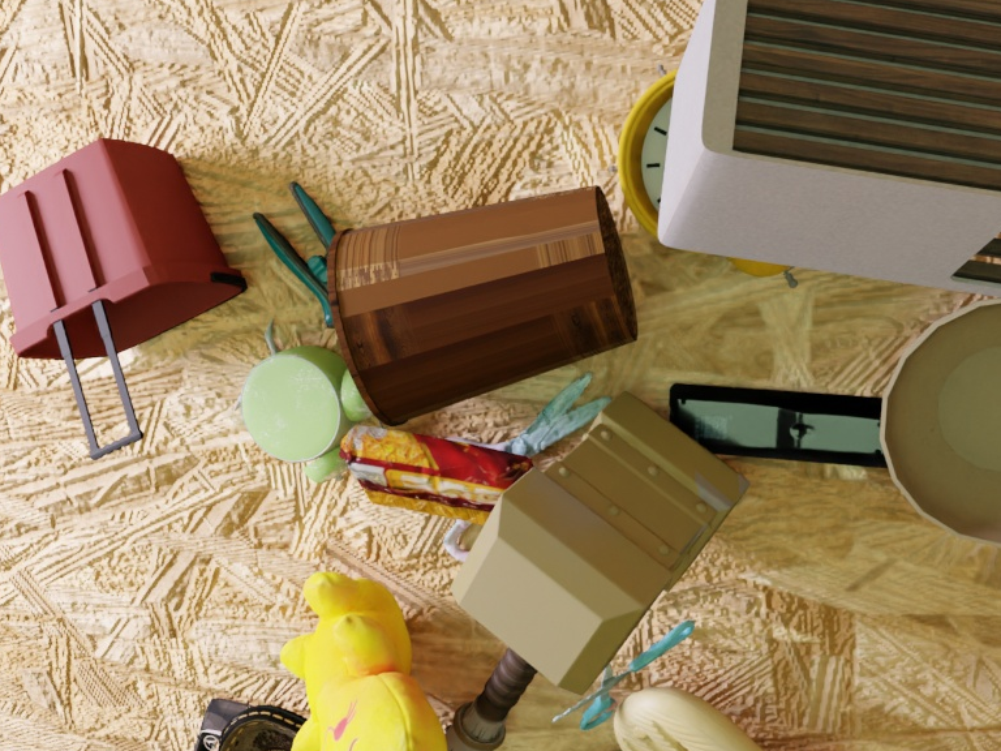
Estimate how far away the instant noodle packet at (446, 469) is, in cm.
80.4
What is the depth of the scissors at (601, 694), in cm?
81.9
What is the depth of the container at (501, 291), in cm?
76.5
